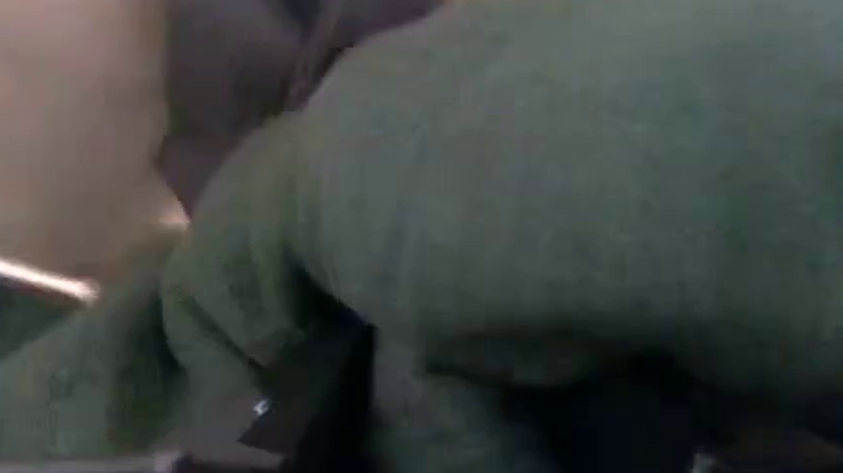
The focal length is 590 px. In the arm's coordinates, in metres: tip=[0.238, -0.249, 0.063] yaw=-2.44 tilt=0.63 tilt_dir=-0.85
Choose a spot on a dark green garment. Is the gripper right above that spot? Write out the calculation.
Dark green garment: pixel (635, 176)
Where the gripper would land: (461, 333)
Error right in the picture ≈ 0.016 m
Error up in the picture ≈ 0.013 m
Picture right, in the arm's axes = (cos(yaw), sin(yaw)) = (cos(-2.44), sin(-2.44)) = (-0.764, -0.645)
Picture up, in the arm's axes = (-sin(yaw), cos(yaw)) = (0.645, -0.764)
Move = error right * picture right + error up * picture up = 0.016 * (-0.764, -0.645) + 0.013 * (0.645, -0.764) = (-0.004, -0.020) m
Goal = tip + move = (0.238, -0.249) + (-0.004, -0.020) = (0.234, -0.269) m
Distance to move = sqrt((-0.004)^2 + (-0.020)^2) = 0.02040 m
Lined up (within 0.02 m)? 0.02040 >= 0.02, so no
